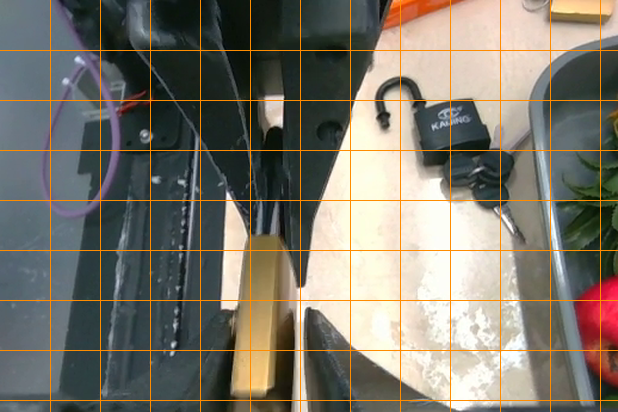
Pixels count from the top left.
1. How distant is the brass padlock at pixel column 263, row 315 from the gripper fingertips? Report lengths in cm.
Approximately 3.2 cm
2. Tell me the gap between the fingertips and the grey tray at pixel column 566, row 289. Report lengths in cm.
Approximately 24.8 cm
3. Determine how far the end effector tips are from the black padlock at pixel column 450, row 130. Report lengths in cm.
Approximately 31.7 cm
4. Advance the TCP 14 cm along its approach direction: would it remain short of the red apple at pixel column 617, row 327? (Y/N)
N
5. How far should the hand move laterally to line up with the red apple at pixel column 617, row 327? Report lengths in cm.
21.2 cm right
